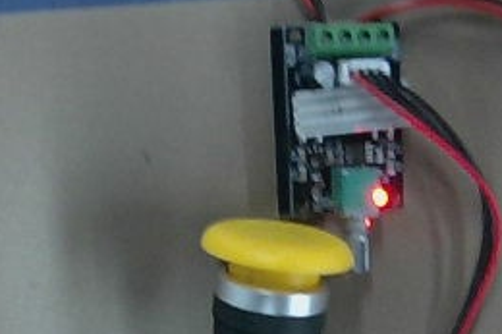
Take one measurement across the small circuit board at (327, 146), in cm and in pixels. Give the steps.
Physical size: about 3.4 cm
Endpoints: (276, 149), (402, 144)
Size in pixels = sqrt((402 - 276)^2 + (149 - 144)^2) = 126 px
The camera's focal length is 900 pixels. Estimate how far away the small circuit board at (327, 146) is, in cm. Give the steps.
Distance from the camera = focal length * physical size / size in pixels = 900 * 3.4 / 126 = 24.3 cm
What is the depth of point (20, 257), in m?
0.249
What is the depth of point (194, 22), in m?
0.241
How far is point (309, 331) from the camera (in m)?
0.223
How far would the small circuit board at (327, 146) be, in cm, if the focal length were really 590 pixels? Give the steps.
Distance from the camera = focal length * physical size / size in pixels = 590 * 3.4 / 126 = 15.9 cm
